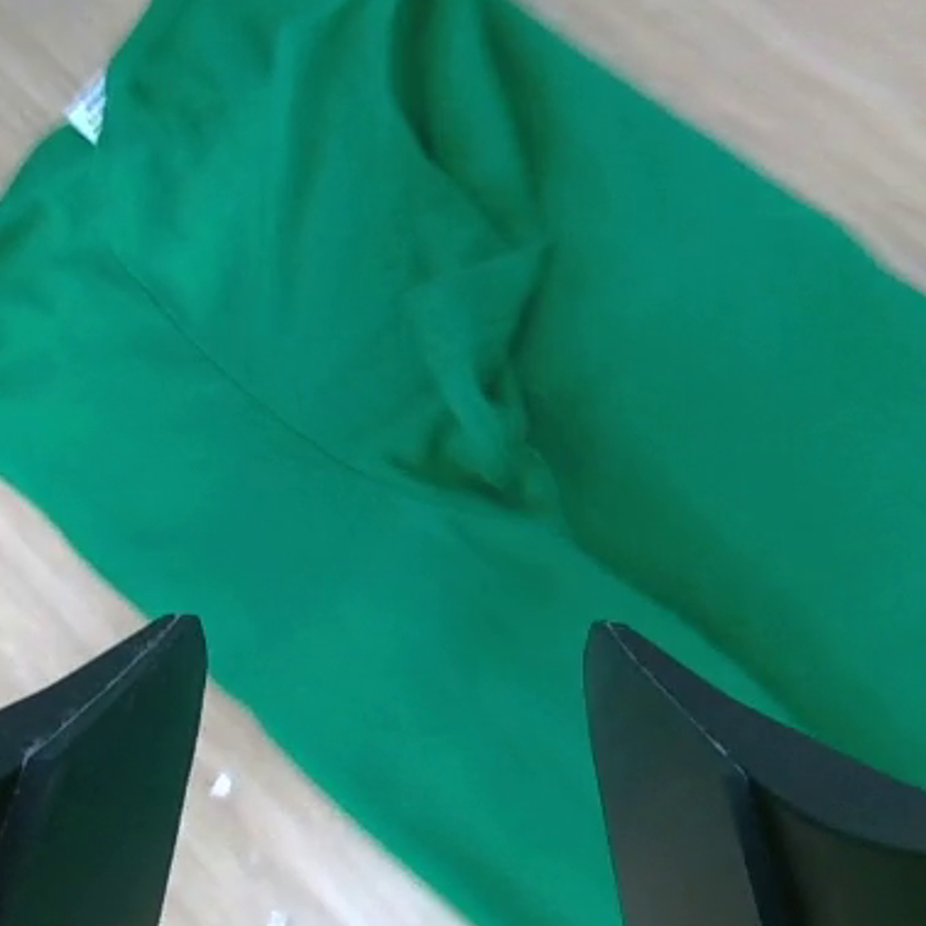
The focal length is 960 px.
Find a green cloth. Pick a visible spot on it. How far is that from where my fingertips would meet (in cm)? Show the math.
Where the fingertips would meet: at (387, 646), depth ~ 14.9 cm
Green cloth: at (405, 358), depth ~ 28.8 cm
Forward = object depth - fingertip depth = 28.8 - 14.9 = 13.9 cm
Right of the fingertips ~ 0.3 cm
Down from the fingertips ~ -6.9 cm
Total distance = sqrt(forward**2 + right**2 + down**2) = sqrt(13.9**2 + 0.3**2 + (-6.9)**2) = 15.5 cm
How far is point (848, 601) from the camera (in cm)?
25.7
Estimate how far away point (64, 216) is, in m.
0.320
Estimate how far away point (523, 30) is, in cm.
28.9
